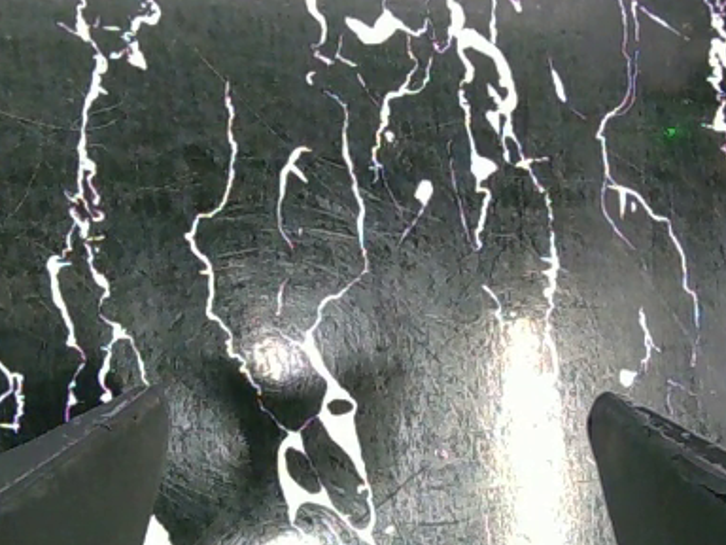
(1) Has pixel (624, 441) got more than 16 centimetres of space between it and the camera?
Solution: no
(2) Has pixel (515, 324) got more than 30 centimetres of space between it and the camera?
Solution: no
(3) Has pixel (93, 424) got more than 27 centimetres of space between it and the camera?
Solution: no
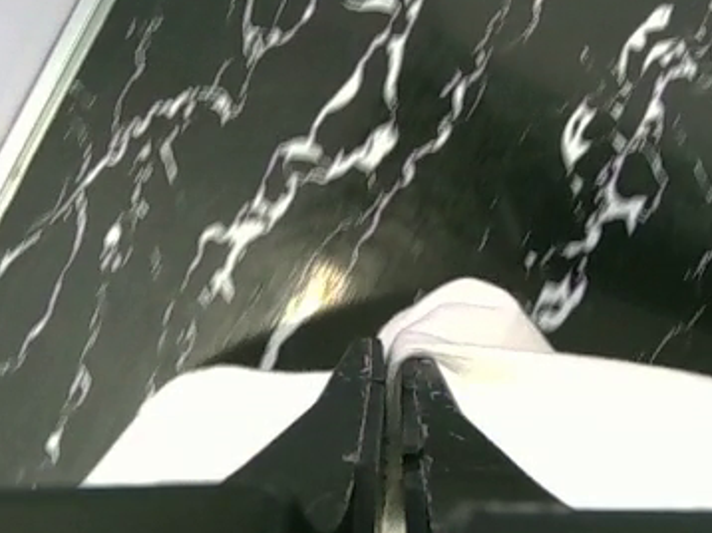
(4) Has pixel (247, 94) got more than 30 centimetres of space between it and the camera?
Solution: yes
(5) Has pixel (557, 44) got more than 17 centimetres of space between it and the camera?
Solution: yes
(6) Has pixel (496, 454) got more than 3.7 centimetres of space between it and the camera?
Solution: yes
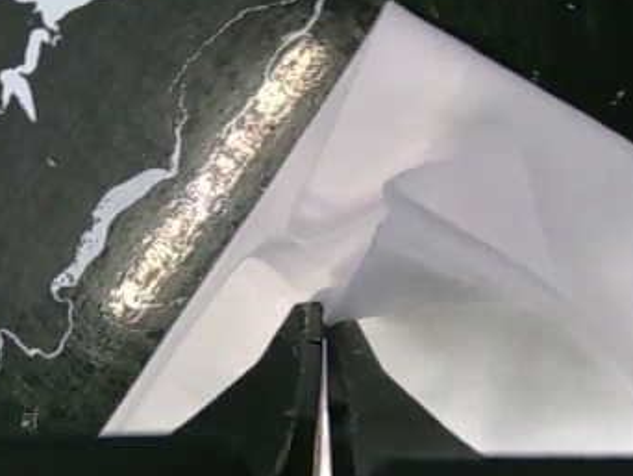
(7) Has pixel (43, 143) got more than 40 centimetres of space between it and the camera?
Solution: no
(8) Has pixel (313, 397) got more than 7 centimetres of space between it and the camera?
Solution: yes
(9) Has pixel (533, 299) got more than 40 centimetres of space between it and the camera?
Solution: no
